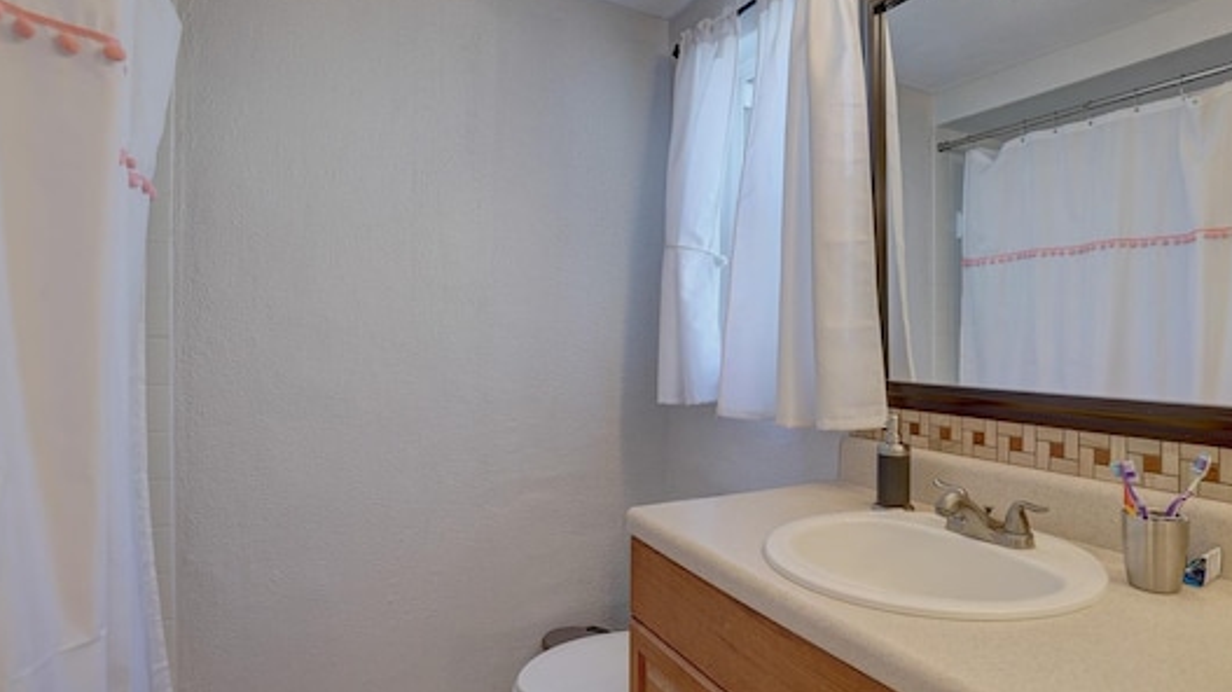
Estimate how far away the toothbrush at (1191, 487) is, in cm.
88.3
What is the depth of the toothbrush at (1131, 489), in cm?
88.4
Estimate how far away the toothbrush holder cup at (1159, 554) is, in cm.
85.4
